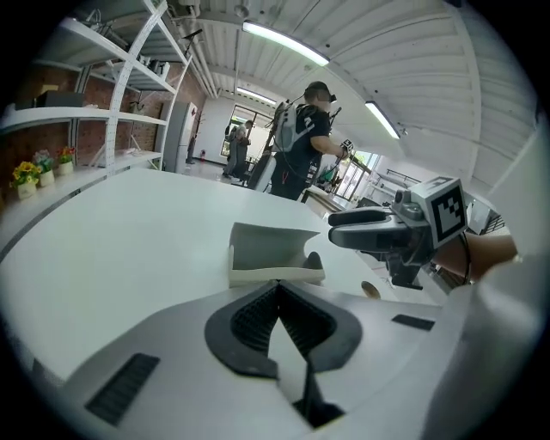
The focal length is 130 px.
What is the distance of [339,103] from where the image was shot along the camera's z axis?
234.1cm

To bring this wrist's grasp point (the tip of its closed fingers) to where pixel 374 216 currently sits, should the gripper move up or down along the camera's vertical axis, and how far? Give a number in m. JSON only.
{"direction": "up", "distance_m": 0.056}

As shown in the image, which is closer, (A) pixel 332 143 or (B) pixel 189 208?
(B) pixel 189 208

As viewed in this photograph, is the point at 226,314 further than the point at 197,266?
No

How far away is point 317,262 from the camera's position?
0.234m

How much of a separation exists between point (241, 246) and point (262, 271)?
0.193 feet

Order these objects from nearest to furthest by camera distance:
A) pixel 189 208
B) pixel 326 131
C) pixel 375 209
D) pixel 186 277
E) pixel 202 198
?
pixel 186 277 < pixel 375 209 < pixel 189 208 < pixel 202 198 < pixel 326 131

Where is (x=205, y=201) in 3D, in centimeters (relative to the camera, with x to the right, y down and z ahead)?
(-19.2, -4.6, 33.3)

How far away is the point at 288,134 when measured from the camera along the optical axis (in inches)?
33.79

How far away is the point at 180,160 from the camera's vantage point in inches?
86.95

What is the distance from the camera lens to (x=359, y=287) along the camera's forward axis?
23.6 cm

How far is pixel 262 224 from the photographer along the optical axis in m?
0.338

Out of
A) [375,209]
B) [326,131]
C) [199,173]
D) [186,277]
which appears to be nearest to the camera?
[186,277]

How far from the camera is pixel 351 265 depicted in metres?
0.307

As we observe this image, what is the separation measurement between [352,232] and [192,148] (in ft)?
16.286

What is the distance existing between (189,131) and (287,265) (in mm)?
3235

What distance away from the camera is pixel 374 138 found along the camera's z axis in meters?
3.049

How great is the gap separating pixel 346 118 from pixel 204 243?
14.340 ft

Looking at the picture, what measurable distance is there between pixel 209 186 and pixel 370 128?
430.3cm

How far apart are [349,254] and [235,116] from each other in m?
5.897

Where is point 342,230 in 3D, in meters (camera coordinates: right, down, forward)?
(0.087, 0.016, 0.156)

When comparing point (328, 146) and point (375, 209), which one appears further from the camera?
point (328, 146)

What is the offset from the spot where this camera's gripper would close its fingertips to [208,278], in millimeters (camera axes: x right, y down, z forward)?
(-98, 28, 45)

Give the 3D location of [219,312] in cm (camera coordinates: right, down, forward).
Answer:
(-3.6, 6.1, 7.0)

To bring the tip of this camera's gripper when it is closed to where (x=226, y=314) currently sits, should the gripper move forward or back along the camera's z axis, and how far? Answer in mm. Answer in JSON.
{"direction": "back", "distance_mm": 41}

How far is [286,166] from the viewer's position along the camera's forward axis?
97.1 centimetres

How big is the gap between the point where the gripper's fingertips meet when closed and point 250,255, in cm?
11.8
